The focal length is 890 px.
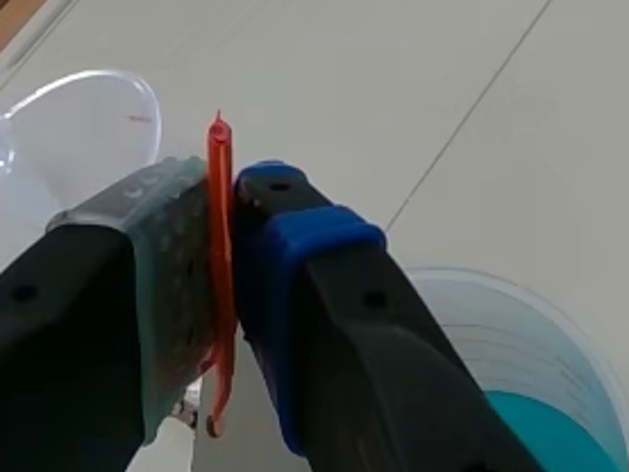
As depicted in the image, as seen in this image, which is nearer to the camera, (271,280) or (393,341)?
(393,341)

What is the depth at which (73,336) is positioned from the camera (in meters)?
0.090

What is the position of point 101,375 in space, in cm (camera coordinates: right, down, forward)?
(-2.3, 1.5, 9.6)

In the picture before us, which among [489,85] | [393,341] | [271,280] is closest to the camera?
[393,341]

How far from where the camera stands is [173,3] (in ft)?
1.472

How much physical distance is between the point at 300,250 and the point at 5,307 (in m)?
0.033

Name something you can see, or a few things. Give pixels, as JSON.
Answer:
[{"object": "blue liquid", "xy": [562, 468]}]

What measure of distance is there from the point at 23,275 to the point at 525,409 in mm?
176

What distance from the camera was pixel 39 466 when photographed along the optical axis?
3.33 inches

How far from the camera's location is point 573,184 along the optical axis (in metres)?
0.305

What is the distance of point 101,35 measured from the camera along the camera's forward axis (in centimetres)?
45.9

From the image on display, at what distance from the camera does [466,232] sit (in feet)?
1.028

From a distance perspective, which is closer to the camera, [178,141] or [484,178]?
[484,178]

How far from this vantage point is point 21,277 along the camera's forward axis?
0.094 m

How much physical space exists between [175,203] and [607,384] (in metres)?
0.112

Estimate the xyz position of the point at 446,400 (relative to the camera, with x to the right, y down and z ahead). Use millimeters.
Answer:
(11, 14, 76)

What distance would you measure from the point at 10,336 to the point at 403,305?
0.039m

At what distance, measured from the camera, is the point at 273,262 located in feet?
0.349
